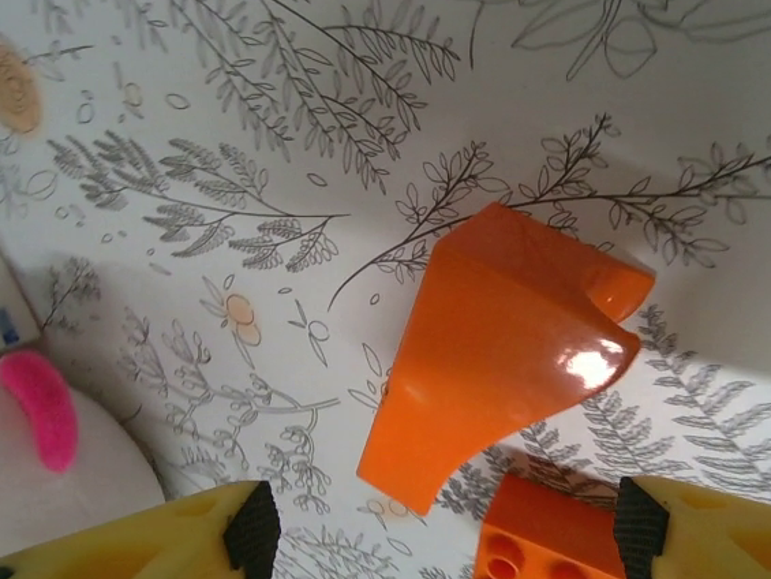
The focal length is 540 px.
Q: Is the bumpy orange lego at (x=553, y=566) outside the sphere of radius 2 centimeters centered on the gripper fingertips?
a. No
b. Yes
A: b
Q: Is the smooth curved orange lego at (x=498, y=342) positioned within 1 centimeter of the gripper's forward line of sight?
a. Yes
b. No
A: b
